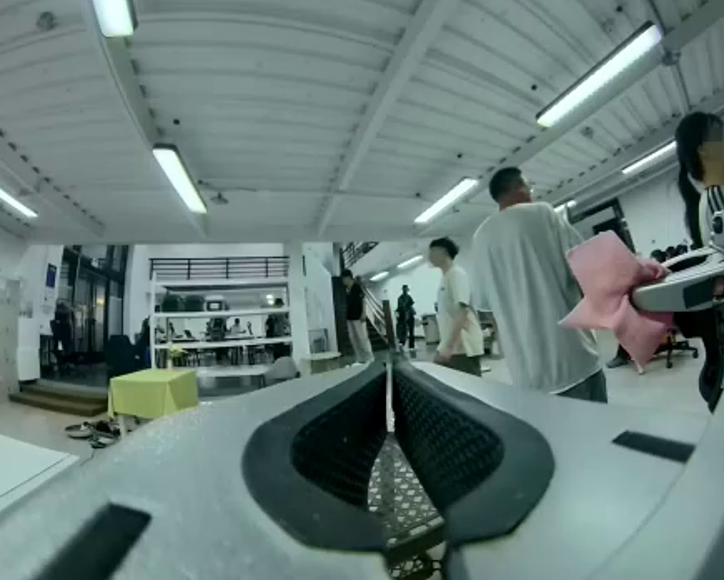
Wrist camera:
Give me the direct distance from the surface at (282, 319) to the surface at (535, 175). 446 centimeters
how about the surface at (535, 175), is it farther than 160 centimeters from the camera yep
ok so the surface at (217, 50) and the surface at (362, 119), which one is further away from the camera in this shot the surface at (362, 119)
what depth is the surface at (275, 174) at 259 centimeters
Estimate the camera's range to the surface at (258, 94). 147 centimeters
